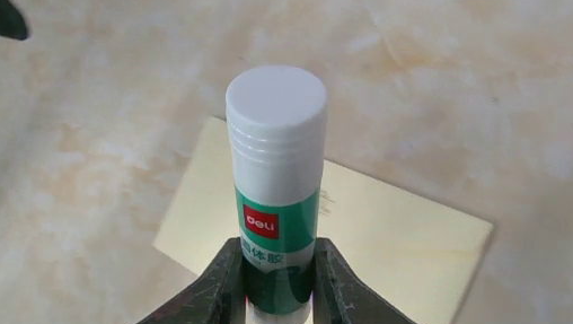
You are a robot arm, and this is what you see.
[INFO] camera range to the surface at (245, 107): 93 millimeters.
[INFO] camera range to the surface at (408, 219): 285 millimeters.
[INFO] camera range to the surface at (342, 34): 346 millimeters.
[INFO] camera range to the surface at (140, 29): 457 millimeters.
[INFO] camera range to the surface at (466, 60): 296 millimeters.
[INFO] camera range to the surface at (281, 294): 124 millimeters.
